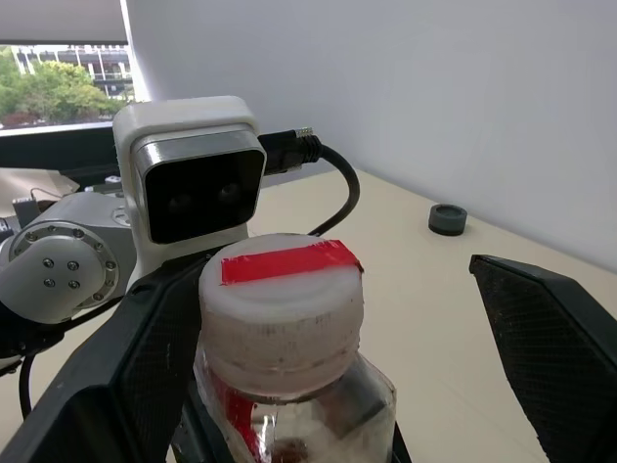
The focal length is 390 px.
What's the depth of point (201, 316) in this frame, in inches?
It's 3.4in away.

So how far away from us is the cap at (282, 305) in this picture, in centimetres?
Roughly 7.9cm.

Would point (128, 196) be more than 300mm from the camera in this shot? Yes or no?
No.

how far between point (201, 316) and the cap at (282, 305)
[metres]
About 0.020m apart.

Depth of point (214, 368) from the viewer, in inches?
Around 3.5in.

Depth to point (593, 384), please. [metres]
Estimated at 0.061m.

